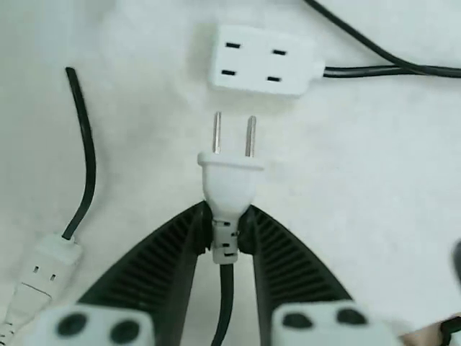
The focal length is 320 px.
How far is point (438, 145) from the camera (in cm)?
18.4
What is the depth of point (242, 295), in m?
0.239
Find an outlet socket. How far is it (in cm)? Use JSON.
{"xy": [259, 60], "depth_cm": 15.0}
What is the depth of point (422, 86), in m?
0.171
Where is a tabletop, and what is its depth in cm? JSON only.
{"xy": [374, 187], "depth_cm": 19.7}
